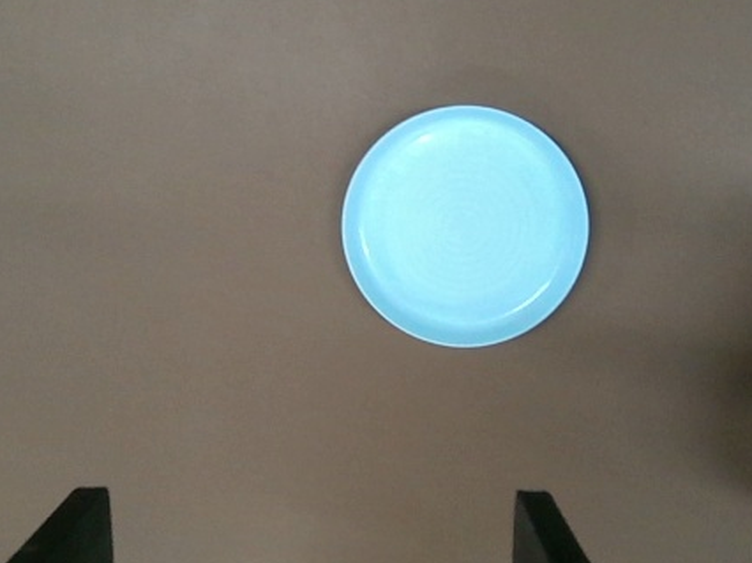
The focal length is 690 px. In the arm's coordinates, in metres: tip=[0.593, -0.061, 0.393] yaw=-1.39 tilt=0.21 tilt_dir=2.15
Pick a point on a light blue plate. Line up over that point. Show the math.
Light blue plate: pixel (465, 217)
Where the gripper would land: (437, 265)
Error right in the image ≈ 0.022 m
Error up in the image ≈ 0.037 m
Image right, in the arm's axes = (cos(yaw), sin(yaw)) = (cos(-1.39), sin(-1.39)) = (0.180, -0.984)
Image up, in the arm's axes = (-sin(yaw), cos(yaw)) = (0.984, 0.180)
Move = error right × image right + error up × image up = 0.022 × (0.180, -0.984) + 0.037 × (0.984, 0.180) = (0.040, -0.015) m
Target = tip + move = (0.593, -0.061) + (0.040, -0.015) = (0.633, -0.076) m
Distance to move = √(0.040² + (-0.015)²) = 0.043 m
Already lined up (within 0.02 m)? 0.043 ≥ 0.02, so no
